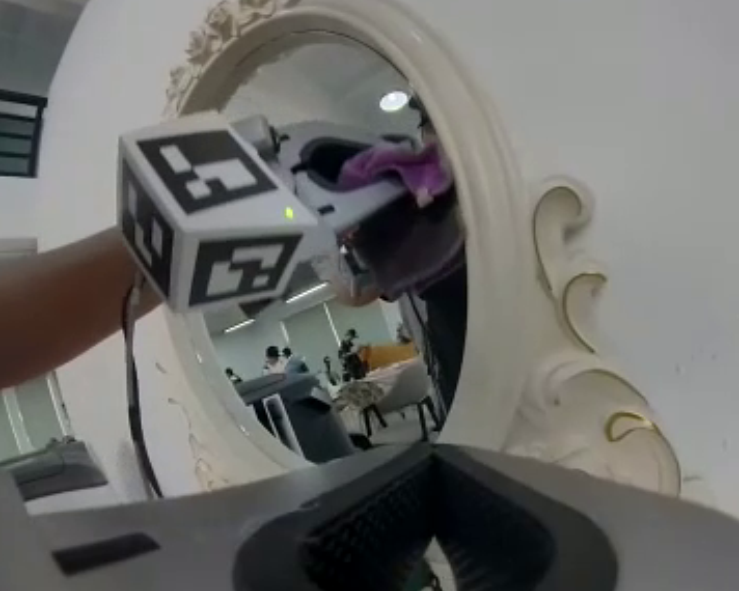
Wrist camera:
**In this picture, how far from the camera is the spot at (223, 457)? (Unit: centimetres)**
42.2

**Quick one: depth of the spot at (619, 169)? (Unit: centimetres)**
15.9

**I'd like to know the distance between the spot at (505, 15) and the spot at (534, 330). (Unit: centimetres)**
25.1

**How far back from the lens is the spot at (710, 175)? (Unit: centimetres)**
12.6

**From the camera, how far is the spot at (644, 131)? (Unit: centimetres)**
14.7

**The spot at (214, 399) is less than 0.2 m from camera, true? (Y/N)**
N

